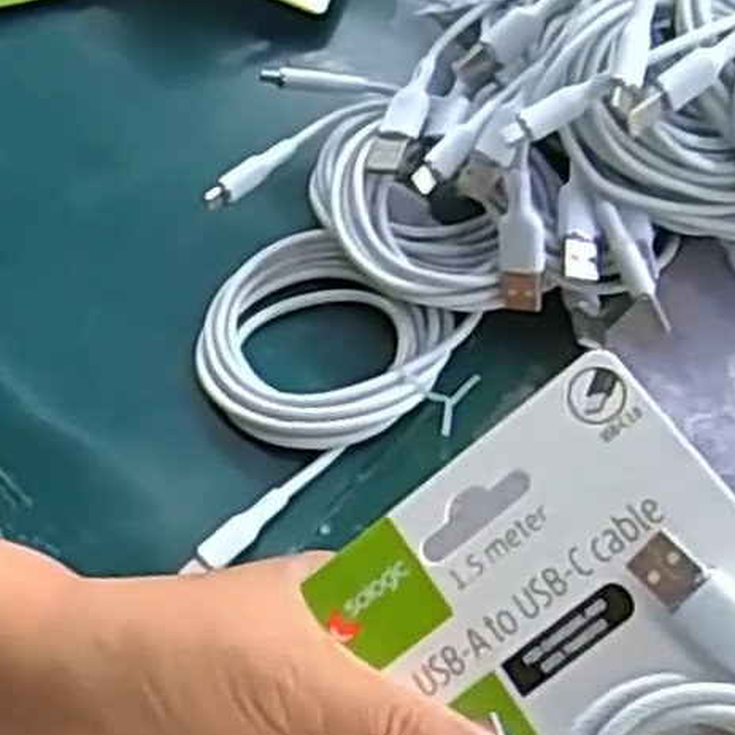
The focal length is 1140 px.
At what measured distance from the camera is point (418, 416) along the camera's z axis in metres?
0.381

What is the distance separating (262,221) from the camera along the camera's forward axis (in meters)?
0.426

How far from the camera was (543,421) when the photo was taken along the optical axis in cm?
27.7

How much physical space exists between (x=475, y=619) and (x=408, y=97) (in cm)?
19.2

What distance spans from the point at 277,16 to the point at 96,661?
0.301 m

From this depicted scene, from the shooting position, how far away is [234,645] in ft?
0.875

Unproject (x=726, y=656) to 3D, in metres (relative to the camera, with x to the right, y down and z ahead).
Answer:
(0.075, 0.060, 0.247)

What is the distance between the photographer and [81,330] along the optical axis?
0.410m

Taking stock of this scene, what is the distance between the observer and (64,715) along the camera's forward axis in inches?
10.80

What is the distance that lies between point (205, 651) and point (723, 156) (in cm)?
22.4

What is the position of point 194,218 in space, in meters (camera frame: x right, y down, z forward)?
(-0.067, -0.058, 0.435)

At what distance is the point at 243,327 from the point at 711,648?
8.04 inches

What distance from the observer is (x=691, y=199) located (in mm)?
370

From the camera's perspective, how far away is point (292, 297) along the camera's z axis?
1.327ft

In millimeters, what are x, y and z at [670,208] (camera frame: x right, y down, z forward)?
(98, -52, 372)

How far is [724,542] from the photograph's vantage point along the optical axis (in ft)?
0.846
